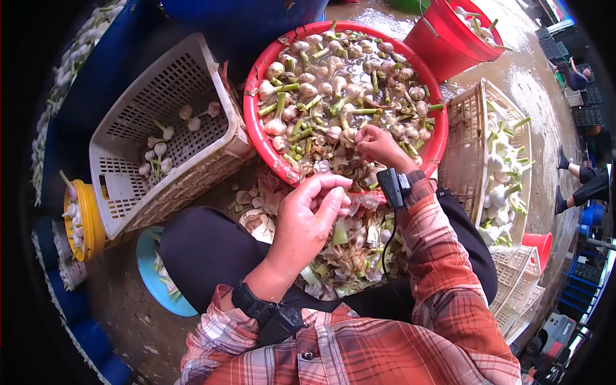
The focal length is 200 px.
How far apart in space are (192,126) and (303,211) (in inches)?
24.15

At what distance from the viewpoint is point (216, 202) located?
612 mm

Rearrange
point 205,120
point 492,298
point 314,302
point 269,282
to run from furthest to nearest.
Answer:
point 205,120
point 314,302
point 492,298
point 269,282

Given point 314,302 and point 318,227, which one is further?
point 314,302

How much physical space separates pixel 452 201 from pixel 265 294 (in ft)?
1.61

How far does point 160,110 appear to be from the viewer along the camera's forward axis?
48.0cm

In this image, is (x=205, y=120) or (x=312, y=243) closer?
(x=312, y=243)

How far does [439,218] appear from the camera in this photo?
286mm

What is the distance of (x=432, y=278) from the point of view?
0.810 ft

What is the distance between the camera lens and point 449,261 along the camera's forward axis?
0.788ft

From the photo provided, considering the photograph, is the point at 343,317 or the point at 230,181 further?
the point at 230,181

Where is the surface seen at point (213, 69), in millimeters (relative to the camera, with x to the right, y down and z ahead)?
(-237, -269, 311)

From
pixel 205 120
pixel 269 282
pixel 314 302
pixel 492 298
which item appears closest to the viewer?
pixel 269 282

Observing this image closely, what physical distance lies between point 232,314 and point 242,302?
0.083ft

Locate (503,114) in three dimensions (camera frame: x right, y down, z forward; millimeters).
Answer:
(622, -278, 426)

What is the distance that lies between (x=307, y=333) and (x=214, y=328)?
129 millimetres

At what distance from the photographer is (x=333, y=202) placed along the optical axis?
0.24 meters

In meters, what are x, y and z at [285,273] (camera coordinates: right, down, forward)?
(-0.044, 0.087, 0.204)

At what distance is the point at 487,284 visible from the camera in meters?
0.24

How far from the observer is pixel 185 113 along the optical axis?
1.789 feet

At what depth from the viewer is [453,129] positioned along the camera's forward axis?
57.6 cm

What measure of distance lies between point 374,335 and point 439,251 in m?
0.16

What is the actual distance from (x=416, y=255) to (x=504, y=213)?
1.324 ft
